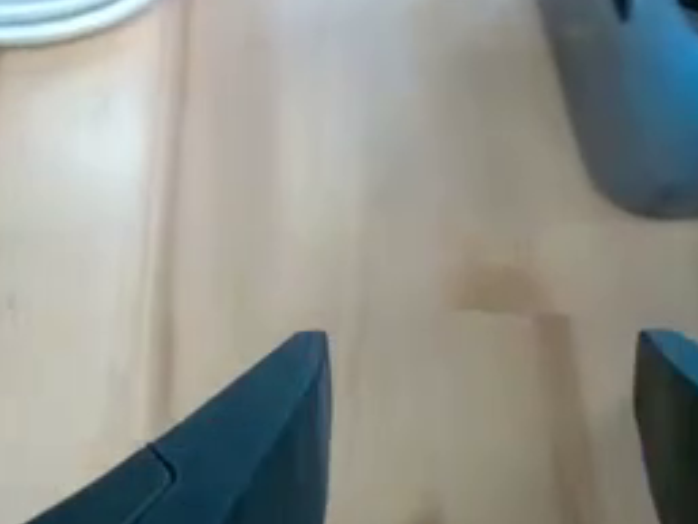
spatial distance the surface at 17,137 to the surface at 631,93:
18.3 centimetres.
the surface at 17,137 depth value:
27.0 centimetres.
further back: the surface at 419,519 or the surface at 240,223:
The surface at 240,223.
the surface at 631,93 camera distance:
25.5 centimetres.
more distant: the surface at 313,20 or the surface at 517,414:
The surface at 313,20.
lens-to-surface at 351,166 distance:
28.0 centimetres.
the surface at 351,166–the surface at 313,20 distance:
6.1 centimetres.
